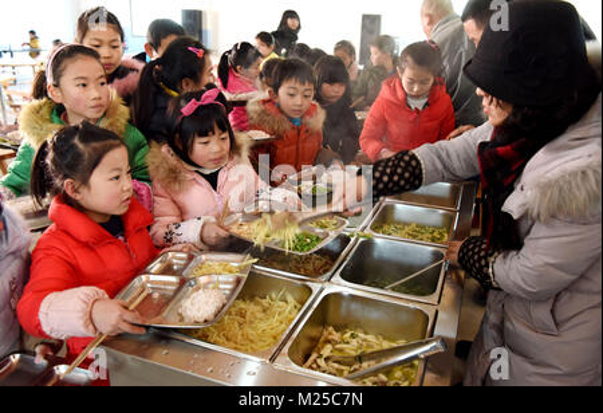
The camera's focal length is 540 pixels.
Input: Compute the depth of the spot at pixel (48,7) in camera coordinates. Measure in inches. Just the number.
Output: 58.0
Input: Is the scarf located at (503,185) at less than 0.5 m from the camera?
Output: No.
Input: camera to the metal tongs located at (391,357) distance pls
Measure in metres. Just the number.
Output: 1.102
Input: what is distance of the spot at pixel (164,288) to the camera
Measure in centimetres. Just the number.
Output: 128.1
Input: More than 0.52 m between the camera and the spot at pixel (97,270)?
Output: Yes.
